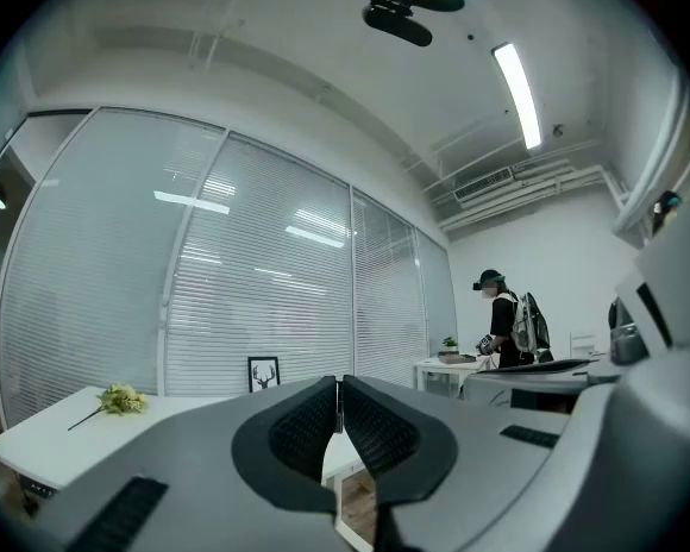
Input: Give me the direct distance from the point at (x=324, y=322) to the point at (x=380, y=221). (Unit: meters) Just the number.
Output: 1.20
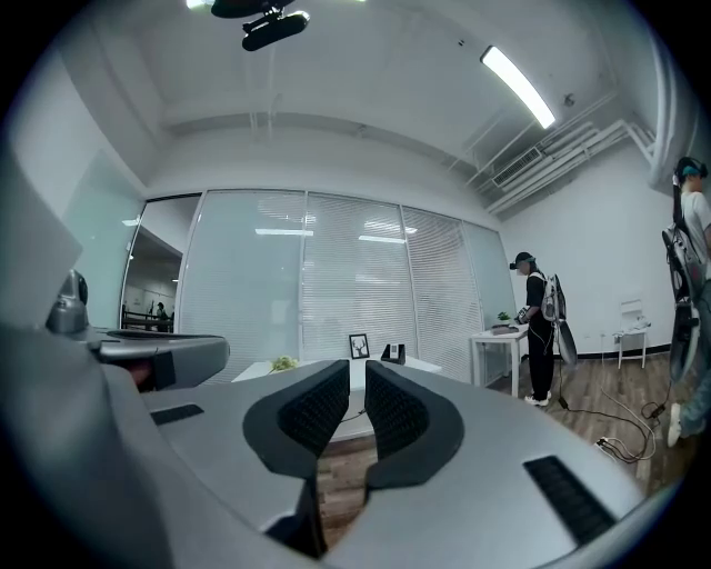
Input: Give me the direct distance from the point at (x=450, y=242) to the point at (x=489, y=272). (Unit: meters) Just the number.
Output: 0.89
